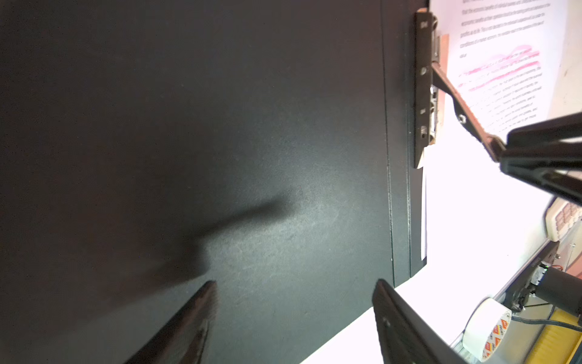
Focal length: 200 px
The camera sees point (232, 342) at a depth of 4.8 in.
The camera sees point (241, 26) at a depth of 3.4 in.
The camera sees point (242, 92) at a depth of 3.6 in.
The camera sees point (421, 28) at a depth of 4.9 in.
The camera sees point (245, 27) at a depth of 3.4 in.
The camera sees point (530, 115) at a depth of 9.3 in.
